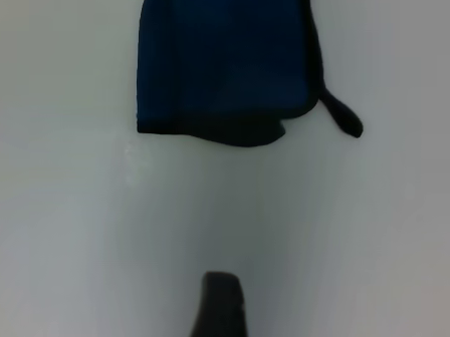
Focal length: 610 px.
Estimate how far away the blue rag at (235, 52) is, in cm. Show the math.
Physical size ≈ 12.9 cm
Edge pixels: (138, 52), (320, 52)
Size in pixels = 320 - 138 = 182 px
Distance = focal length × physical size / size in pixels = 610 × 12.9 / 182 = 43.2 cm
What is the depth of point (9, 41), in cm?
42.0
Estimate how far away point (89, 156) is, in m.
0.415
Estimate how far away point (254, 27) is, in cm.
42.3
